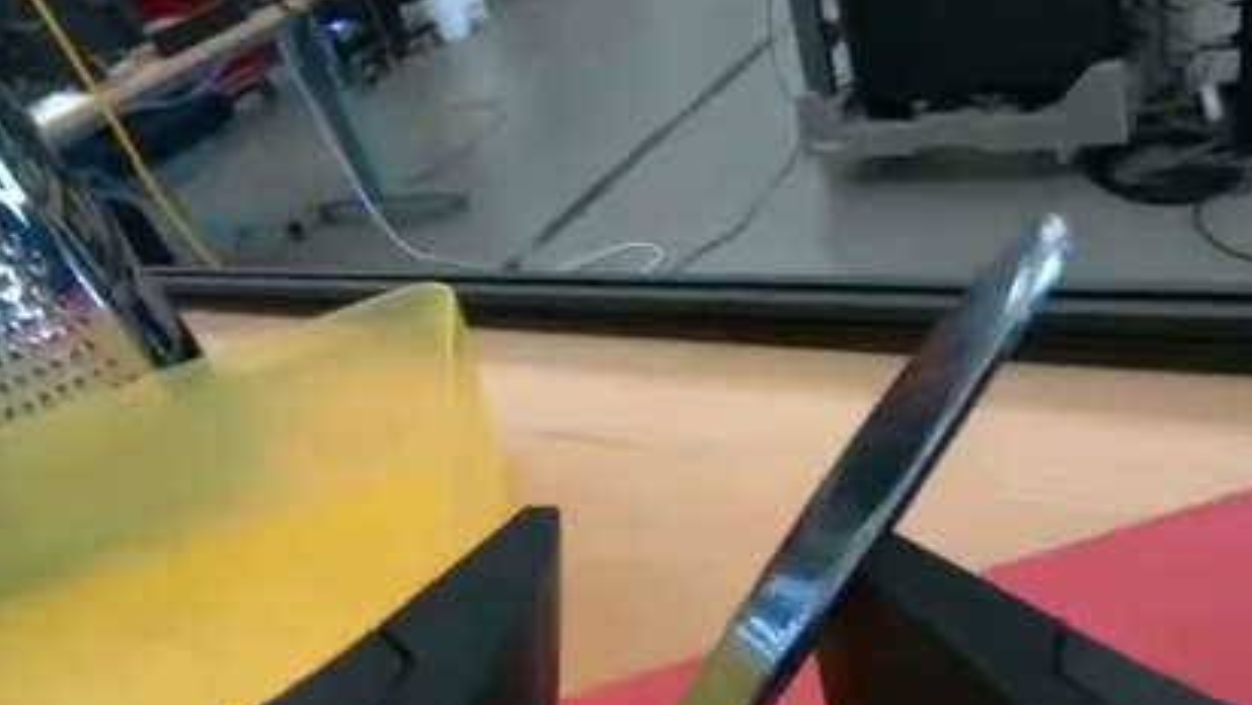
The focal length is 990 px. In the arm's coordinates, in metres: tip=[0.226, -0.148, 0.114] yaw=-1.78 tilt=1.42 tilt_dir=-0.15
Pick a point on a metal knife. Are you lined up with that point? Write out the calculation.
Metal knife: pixel (825, 569)
Going straight down, the gripper lands: below the picture
Offset right in the picture ≈ 0.015 m
Offset up in the picture ≈ -0.020 m, after correcting for the viewing angle (in raw pixels, the point is above the landing spot)
Picture right, in the arm's axes = (cos(yaw), sin(yaw)) = (cos(-1.78), sin(-1.78)) = (-0.208, -0.978)
Picture up, in the arm's axes = (-sin(yaw), cos(yaw)) = (0.978, -0.208)
Move = offset right * picture right + offset up * picture up = 0.015 * (-0.208, -0.978) + (-0.020) * (0.978, -0.208) = (-0.023, -0.011) m
Goal = tip + move = (0.226, -0.148) + (-0.023, -0.011) = (0.203, -0.159) m
Length of the move = sqrt((-0.023)^2 + (-0.011)^2) = 0.025 m
Lined up (within 0.02 m)? 0.025 >= 0.02, so no
